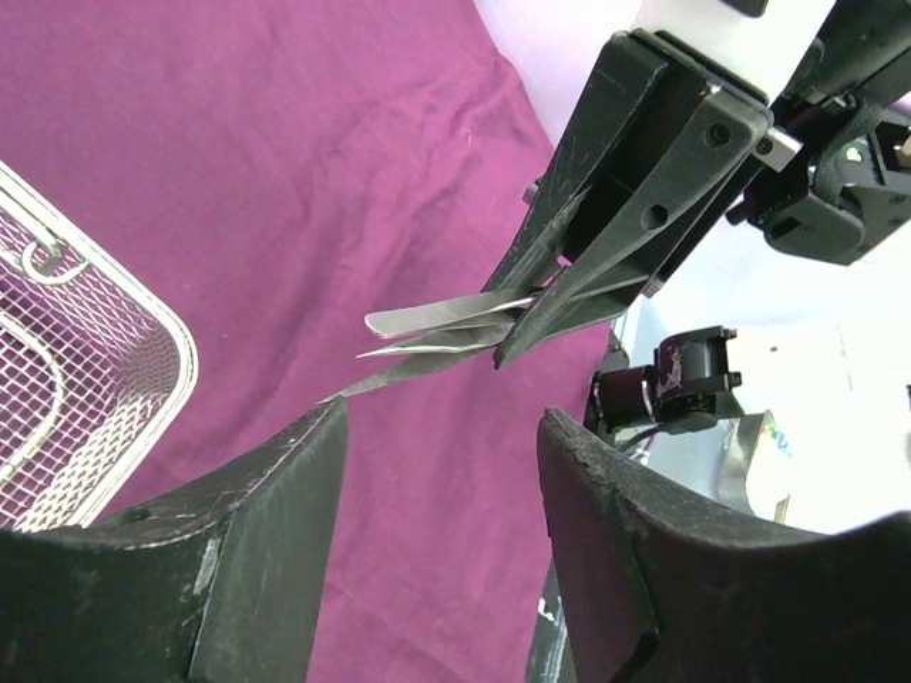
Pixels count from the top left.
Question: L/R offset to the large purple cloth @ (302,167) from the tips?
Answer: left 9.4 cm

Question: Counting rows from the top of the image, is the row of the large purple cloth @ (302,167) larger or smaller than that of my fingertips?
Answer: smaller

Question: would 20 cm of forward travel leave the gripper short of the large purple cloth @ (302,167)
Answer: yes

